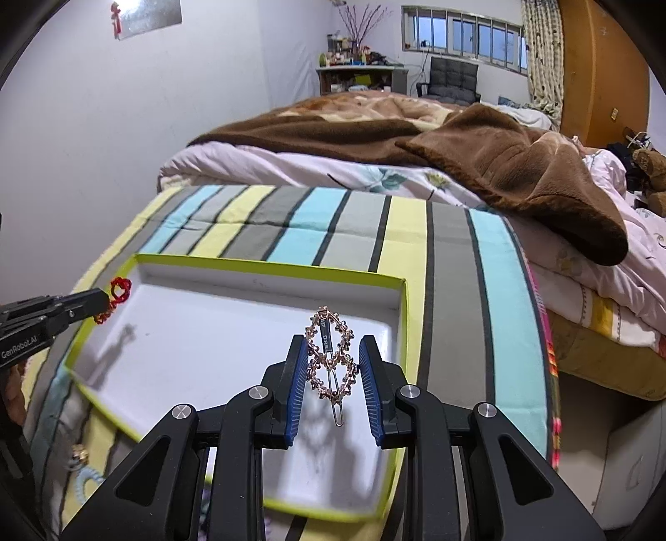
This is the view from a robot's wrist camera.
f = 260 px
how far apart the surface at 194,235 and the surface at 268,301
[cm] 16.0
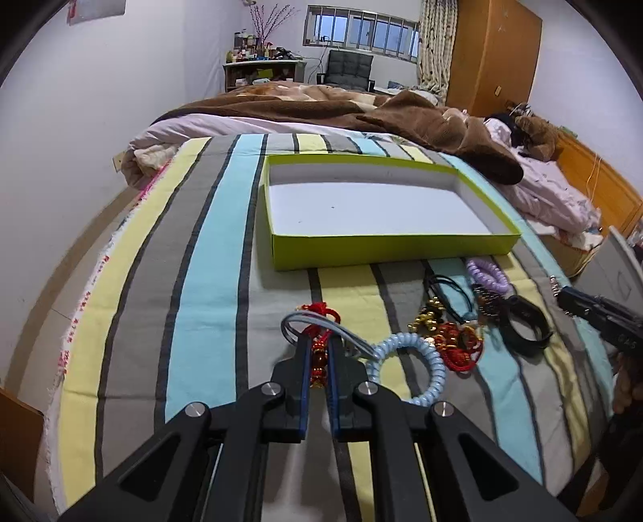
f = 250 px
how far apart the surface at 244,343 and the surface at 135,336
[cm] 8.1
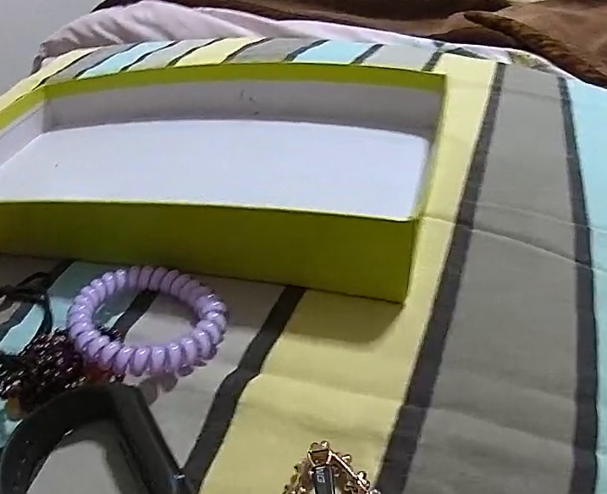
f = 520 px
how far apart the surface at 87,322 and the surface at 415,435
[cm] 10.7
